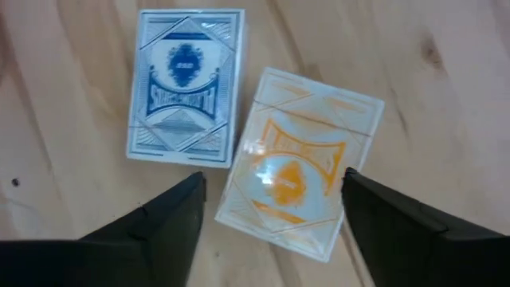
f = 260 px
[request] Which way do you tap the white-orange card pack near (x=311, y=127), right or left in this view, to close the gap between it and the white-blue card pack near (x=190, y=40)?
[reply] left
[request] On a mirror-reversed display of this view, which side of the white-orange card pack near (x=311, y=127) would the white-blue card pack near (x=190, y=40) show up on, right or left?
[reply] right
